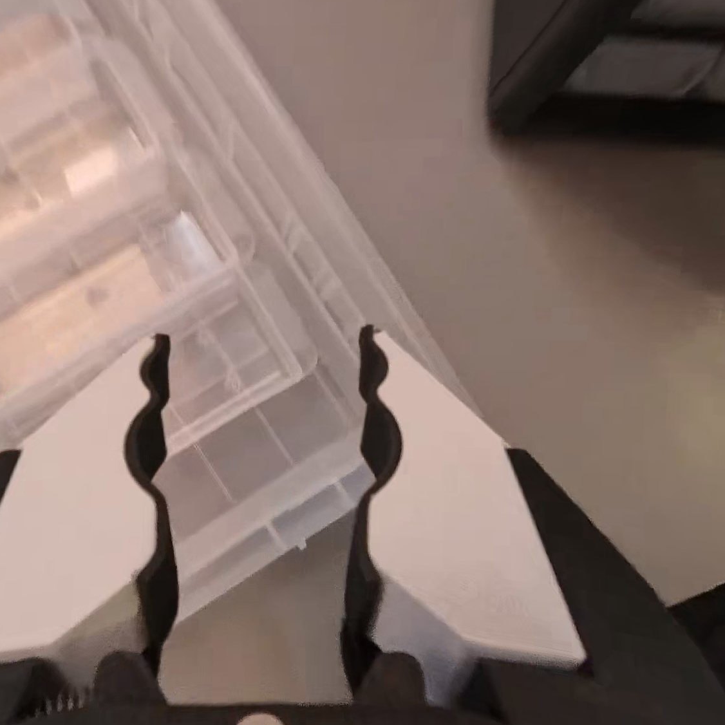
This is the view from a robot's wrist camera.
Give me the range from the camera to the point at (326, 281). Answer: 19.4 cm
Could you estimate how far the point at (167, 423) is from the camera? Answer: 23.7 cm
What distance separates the point at (105, 642) from the camera? Answer: 5.9 cm
What distance is the point at (525, 180) from the camera at? Answer: 28.9 cm
